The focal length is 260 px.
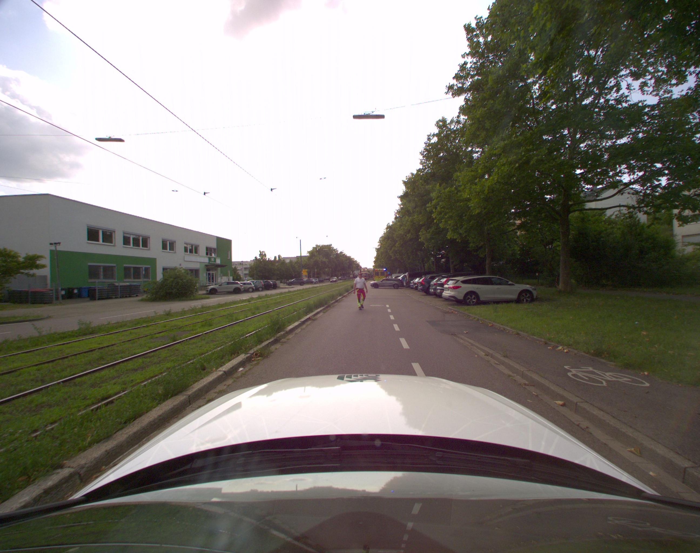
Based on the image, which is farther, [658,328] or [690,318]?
[690,318]

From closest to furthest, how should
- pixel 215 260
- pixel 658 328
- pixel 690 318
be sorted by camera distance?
pixel 658 328 → pixel 690 318 → pixel 215 260

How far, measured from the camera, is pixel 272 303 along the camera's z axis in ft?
52.0

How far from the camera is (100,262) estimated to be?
27.2 meters

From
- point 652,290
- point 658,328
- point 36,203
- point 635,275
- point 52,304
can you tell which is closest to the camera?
point 658,328

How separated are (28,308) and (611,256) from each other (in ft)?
132

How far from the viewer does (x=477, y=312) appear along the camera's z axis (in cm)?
979

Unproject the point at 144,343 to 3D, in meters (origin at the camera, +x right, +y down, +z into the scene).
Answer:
(-5.14, 1.66, 6.40)

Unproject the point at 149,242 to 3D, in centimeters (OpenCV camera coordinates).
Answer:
(-2597, -399, 3317)

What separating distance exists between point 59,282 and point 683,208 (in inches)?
1671

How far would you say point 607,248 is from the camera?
62.5ft

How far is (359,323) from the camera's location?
28.1ft

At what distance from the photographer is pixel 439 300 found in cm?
1641

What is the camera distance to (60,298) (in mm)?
19791

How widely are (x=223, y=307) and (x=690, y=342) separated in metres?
16.3

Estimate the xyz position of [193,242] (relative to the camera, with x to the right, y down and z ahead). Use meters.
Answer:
(-25.38, -5.13, 41.28)

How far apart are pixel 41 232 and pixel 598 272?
46.0m

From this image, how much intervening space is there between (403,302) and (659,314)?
989 cm

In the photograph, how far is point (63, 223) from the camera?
78.6 feet

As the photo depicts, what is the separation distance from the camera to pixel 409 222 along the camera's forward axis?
1003 inches

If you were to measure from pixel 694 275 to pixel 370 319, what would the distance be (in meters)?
19.6

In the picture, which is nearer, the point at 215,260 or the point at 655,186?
the point at 655,186
